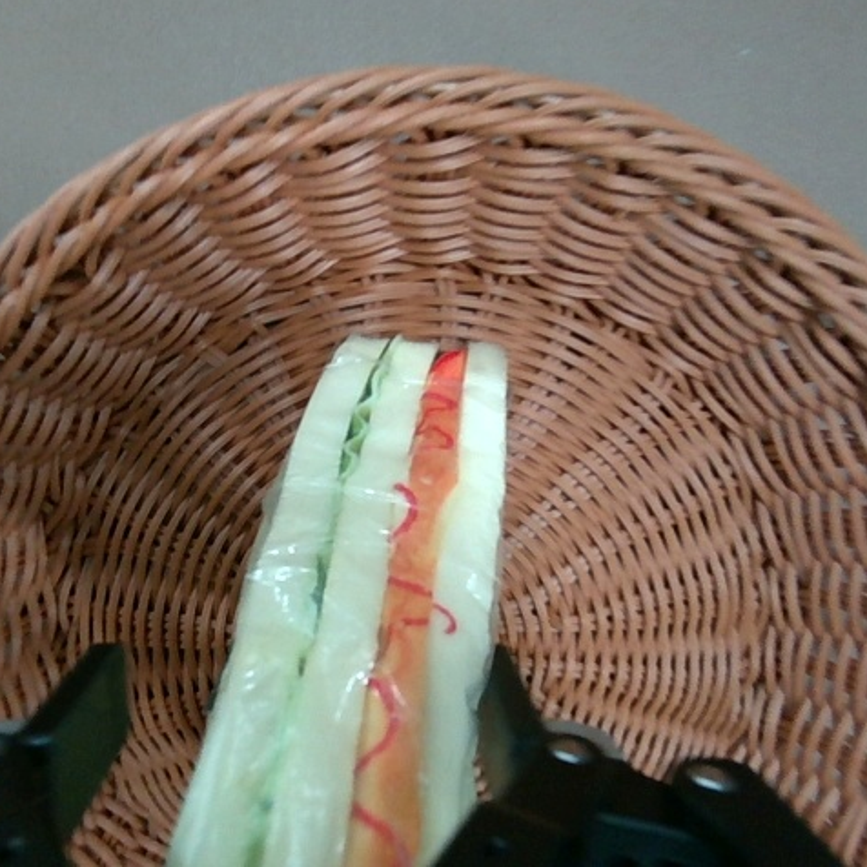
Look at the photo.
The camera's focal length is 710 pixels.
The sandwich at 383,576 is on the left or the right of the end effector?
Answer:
Right.
